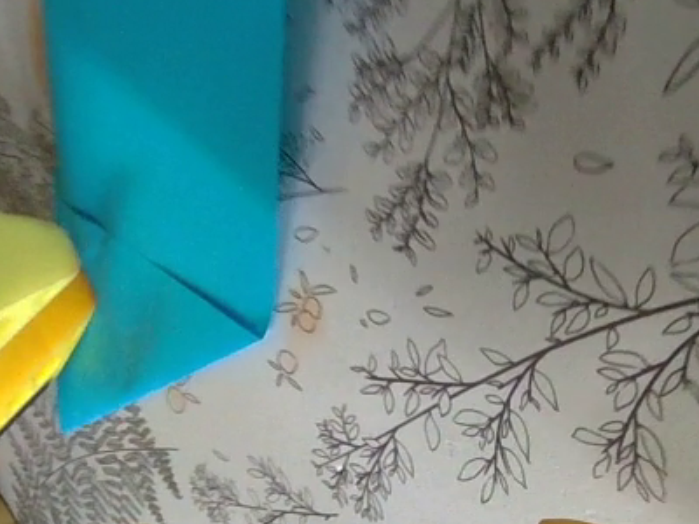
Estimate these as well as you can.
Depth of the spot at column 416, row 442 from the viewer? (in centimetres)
13.0 cm.
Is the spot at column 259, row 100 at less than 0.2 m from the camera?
Yes.
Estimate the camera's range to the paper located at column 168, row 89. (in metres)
0.155 m.
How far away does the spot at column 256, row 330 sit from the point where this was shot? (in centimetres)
15.5 cm.
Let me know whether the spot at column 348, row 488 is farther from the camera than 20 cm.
No.
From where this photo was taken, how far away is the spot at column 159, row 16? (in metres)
0.151 m.
